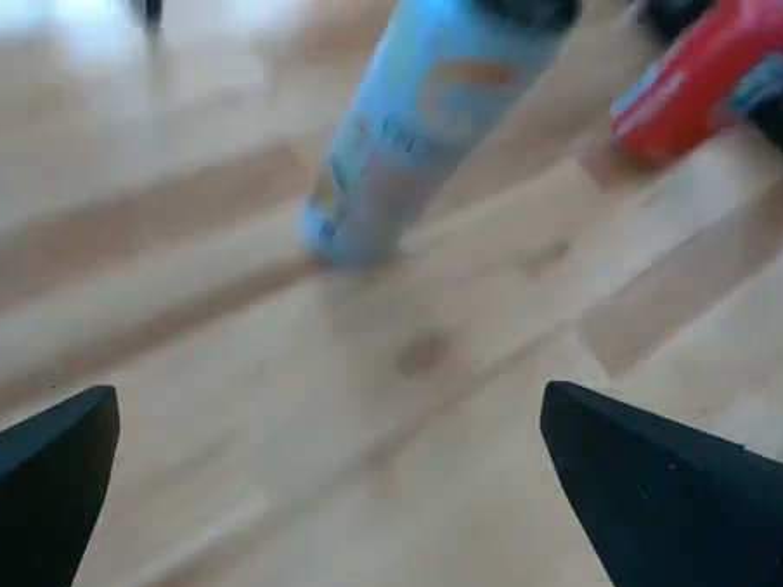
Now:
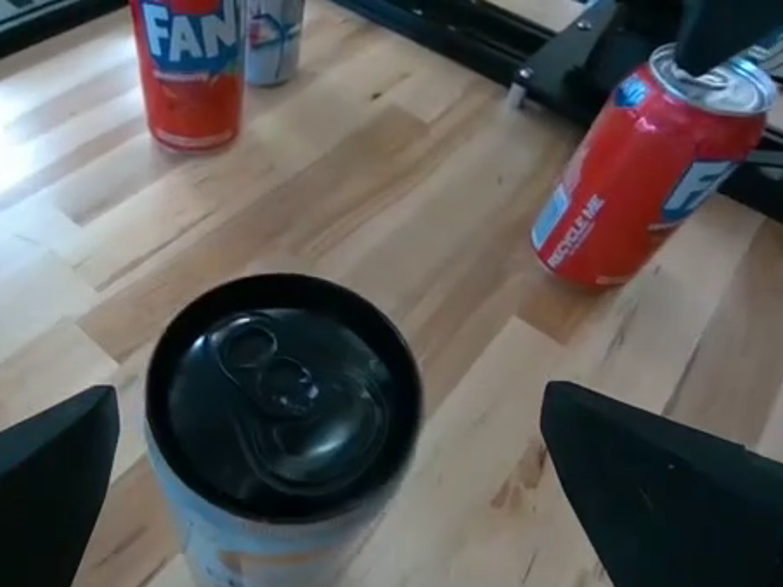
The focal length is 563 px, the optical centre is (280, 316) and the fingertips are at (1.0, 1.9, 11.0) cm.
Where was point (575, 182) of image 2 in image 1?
[670, 60]
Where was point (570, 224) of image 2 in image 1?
[651, 96]
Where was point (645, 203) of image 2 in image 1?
[719, 85]
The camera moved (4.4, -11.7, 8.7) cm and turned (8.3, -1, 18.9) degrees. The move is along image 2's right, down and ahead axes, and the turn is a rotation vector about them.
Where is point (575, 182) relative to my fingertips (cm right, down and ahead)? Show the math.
Match in image 1: (670, 60)
Lens distortion: small
Corrected for the turn = (670, 60) rotated by (-8.3, 1, -18.9) degrees = (572, 44)
Disparity in y = 44 − 182 = -138 px
Pixels from centre = 44 − 316 = -272 px
Depth = (focal length × move down − pixels from centre × move ahead) / disparity = (563 × (-11.7) − (-272) × 8.7) / (-138) = (-6587.1 − (-2366.4)) / (-138) = -4220.7 / (-138) = 30.6 cm
Right of the camera ≈ 16.2 cm
Down from the camera ≈ -7.4 cm
From the fingertips = (right, down, depth) − fingertips = (16.2, -7.4, 30.6) − (1.0, 1.9, 11.0) = (15.2, -9.3, 19.6) cm
Would closing now pinch that exact spot? no
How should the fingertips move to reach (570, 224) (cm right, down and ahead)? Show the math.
Match in image 1: (651, 96)
Lens distortion: small
Corrected for the turn = (651, 96) rotated by (-8.3, 1, -18.9) degrees = (569, 80)
Disparity in y = 80 − 224 = -144 px
Pixels from centre = 80 − 316 = -236 px
Depth = (focal length × move down − pixels from centre × move ahead) / disparity = (563 × (-11.7) − (-236) × 8.7) / (-144) = (-6587.1 − (-2053.2)) / (-144) = -4533.9 / (-144) = 31.5 cm
Right of the camera ≈ 16.4 cm
Down from the camera ≈ -5.2 cm
From the fingertips = (right, down, depth) − fingertips = (16.4, -5.2, 31.5) − (1.0, 1.9, 11.0) = (15.4, -7.1, 20.5) cm
Would closing now pinch that exact spot? no
